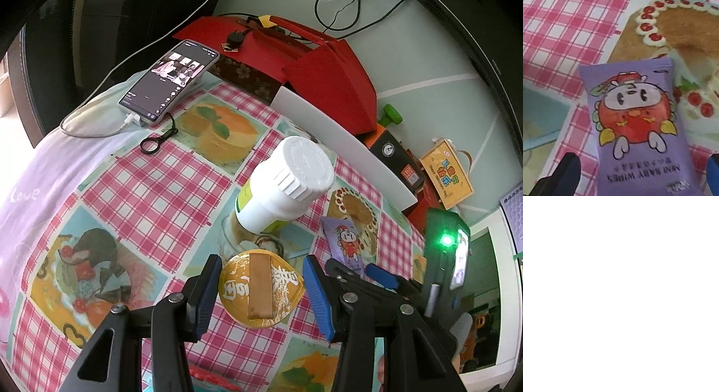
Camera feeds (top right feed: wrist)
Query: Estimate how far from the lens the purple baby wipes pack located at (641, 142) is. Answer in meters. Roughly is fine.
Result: 0.12 m
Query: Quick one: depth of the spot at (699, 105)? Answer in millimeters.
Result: 139 mm
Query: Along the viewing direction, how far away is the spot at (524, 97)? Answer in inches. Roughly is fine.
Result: 6 in
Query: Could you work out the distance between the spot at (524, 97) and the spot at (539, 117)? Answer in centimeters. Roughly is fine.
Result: 2 cm
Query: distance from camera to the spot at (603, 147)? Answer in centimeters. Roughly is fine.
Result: 12 cm
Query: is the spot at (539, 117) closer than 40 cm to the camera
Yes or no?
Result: Yes
